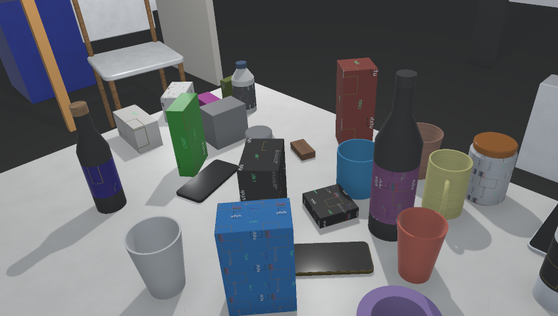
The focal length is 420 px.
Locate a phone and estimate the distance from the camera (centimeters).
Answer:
(207,181), 92.2 centimeters

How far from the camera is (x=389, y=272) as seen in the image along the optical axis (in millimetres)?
692

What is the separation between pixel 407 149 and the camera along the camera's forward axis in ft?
2.128

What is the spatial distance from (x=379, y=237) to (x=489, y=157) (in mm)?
247

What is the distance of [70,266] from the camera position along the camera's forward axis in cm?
74.3

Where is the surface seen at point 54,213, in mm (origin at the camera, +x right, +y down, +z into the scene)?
(-463, 115, 870)

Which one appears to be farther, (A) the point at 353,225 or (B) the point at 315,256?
(A) the point at 353,225

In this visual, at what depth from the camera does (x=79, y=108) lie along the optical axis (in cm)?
75.0

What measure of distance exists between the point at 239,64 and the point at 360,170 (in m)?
0.499

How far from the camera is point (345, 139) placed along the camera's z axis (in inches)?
39.17

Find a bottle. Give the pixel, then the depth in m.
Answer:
(395, 161), 0.660 m

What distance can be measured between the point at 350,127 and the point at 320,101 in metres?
1.856

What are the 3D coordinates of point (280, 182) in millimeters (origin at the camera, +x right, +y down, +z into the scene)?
(3, 38, 673)

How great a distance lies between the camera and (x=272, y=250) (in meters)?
0.567

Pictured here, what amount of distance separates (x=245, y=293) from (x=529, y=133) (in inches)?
71.95

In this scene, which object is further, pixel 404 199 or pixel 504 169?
pixel 504 169

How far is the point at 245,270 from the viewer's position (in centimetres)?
58.5

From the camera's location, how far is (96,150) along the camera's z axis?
78.8 cm

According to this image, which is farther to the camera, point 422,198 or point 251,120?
point 251,120

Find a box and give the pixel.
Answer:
(355,99)
